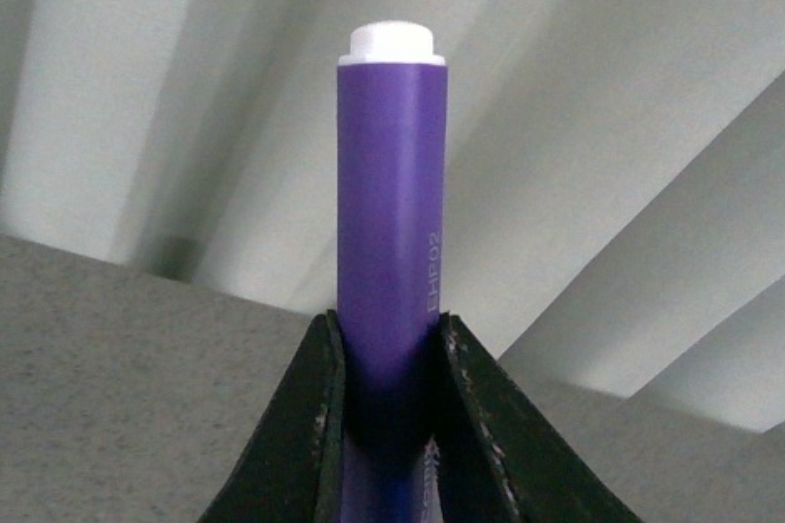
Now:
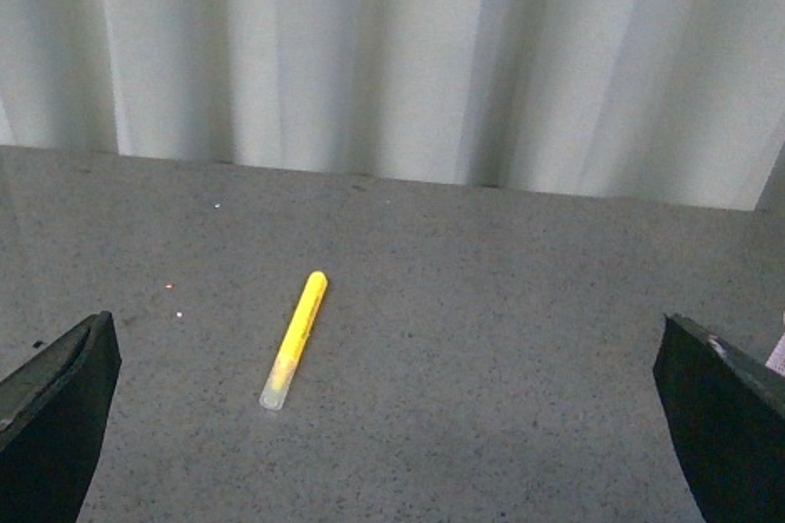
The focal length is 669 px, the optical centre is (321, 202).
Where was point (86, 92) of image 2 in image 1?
out of view
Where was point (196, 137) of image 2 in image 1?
out of view
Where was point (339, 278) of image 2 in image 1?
out of view
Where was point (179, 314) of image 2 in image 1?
out of view
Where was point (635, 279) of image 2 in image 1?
hidden
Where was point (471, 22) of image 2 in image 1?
[167, 35]
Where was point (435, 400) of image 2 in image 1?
out of view
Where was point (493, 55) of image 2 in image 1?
[202, 93]
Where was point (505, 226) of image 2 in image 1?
[157, 365]
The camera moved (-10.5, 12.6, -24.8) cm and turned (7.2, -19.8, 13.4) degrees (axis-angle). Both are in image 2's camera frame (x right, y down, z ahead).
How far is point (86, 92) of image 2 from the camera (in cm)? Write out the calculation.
In image 1: out of view, so can't triangulate
Depth ≈ 70.9 cm
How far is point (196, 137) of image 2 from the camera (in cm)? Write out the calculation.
In image 1: out of view, so can't triangulate
Depth ≈ 70.9 cm
